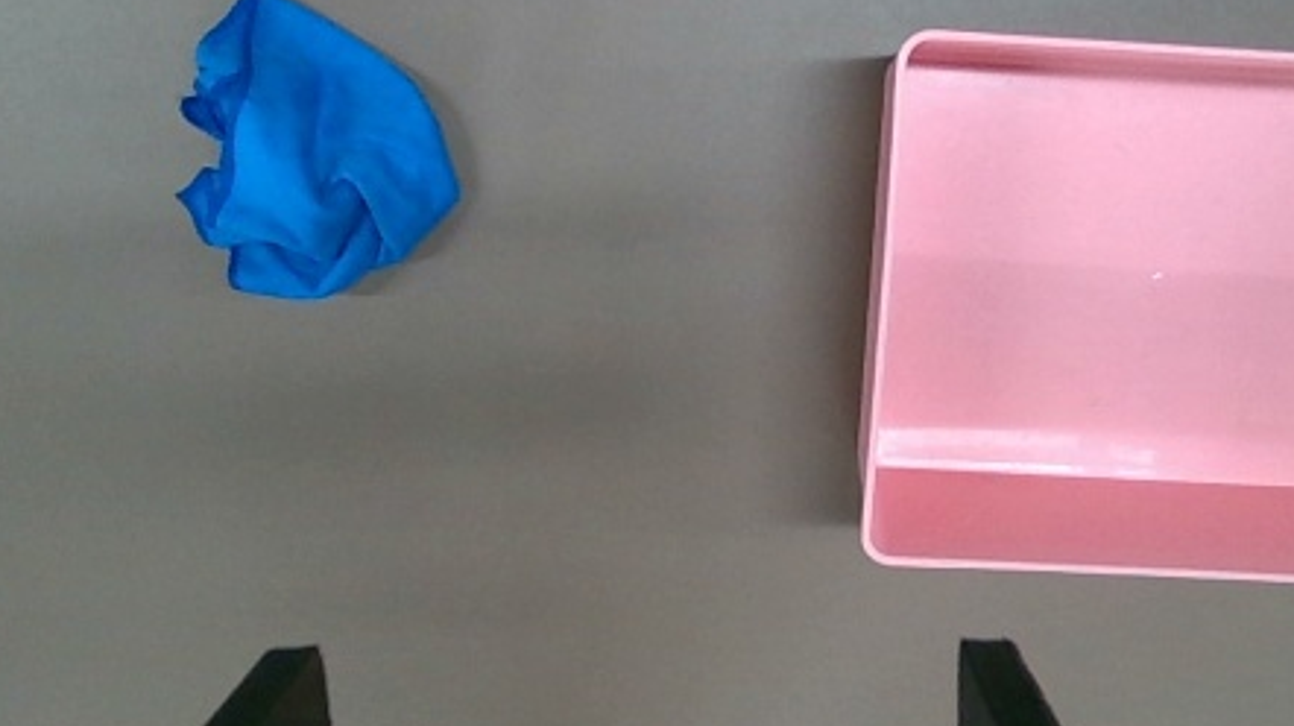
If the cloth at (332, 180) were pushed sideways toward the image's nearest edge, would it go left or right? left
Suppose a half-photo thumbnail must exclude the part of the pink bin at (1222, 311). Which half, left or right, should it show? left
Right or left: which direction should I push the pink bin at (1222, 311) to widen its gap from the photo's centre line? right
